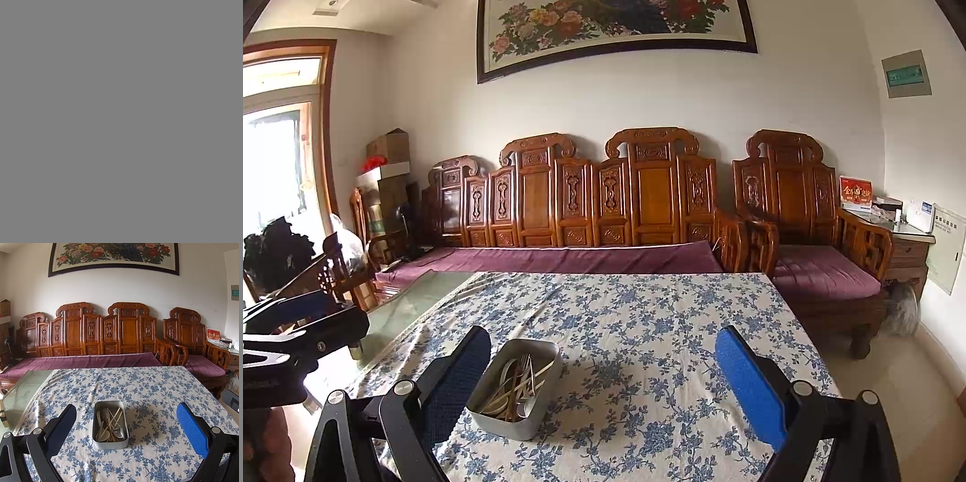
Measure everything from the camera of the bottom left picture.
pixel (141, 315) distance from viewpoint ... 1.47 m
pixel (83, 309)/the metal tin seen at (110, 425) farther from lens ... pixel (83, 309)
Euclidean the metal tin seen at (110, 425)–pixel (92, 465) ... 0.18 m
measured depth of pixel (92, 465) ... 0.29 m
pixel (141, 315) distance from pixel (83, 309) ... 0.74 m
